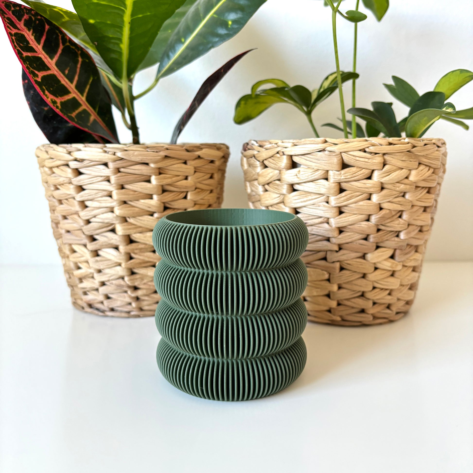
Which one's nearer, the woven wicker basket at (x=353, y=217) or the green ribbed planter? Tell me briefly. Should be the green ribbed planter.
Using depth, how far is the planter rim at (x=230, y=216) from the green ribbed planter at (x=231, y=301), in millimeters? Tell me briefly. About 99mm.
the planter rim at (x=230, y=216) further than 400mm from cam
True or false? true
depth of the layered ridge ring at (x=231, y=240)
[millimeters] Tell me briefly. Somewhere near 403mm.
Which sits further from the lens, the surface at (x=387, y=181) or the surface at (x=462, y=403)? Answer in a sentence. The surface at (x=387, y=181) is deeper.
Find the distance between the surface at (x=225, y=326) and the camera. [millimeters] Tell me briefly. Around 411mm.
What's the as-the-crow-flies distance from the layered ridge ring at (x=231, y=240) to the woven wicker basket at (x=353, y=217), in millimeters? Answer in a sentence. I'd say 128mm.
